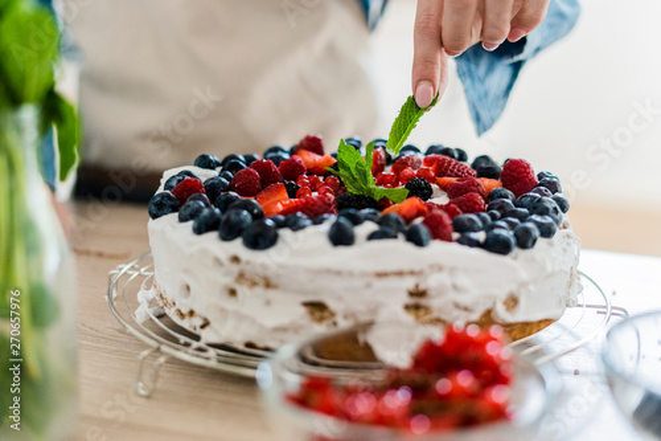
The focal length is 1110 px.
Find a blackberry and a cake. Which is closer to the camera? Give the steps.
Blackberry: pixel (356, 201), depth: about 65.4 cm
Cake: pixel (360, 243), depth: about 59.5 cm
Compare the depths: 59.5 < 65.4
Answer: cake
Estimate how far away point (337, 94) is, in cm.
97.8
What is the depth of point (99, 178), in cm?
95.1
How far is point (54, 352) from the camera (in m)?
0.512
